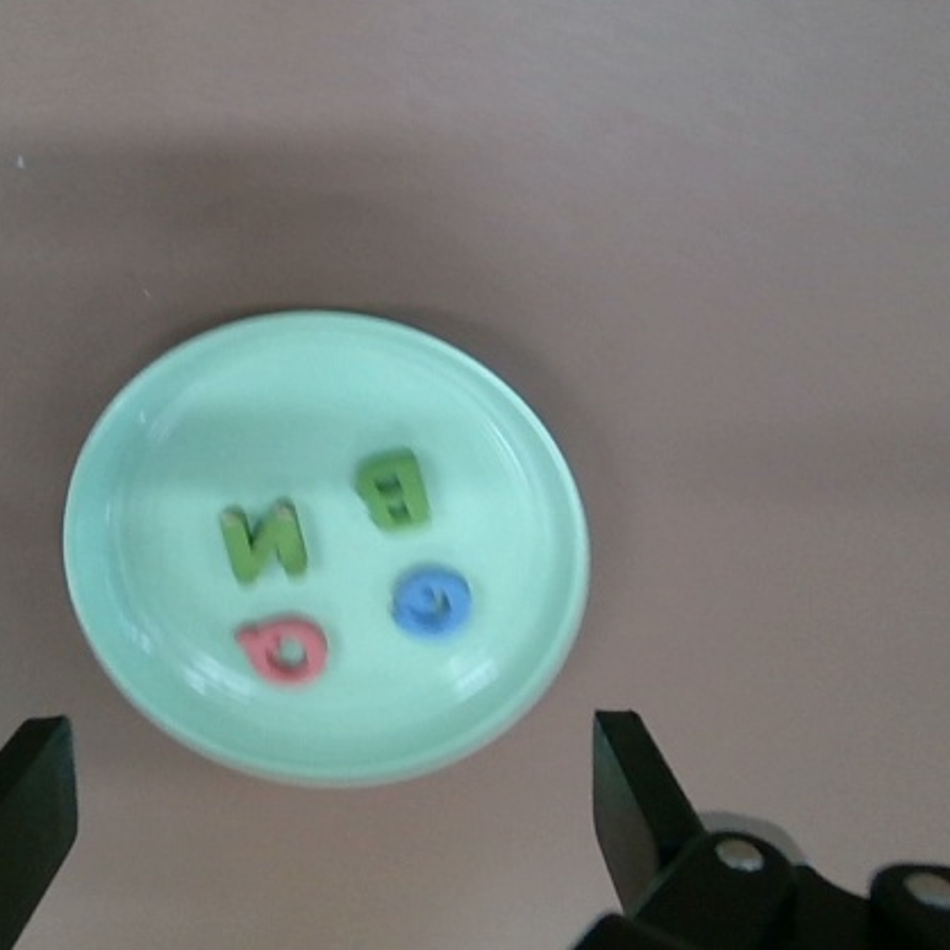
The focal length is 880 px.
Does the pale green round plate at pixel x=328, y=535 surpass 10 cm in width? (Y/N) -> Y
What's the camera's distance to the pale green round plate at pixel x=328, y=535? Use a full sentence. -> The pale green round plate at pixel x=328, y=535 lies at roughly 35.3 cm from the camera.
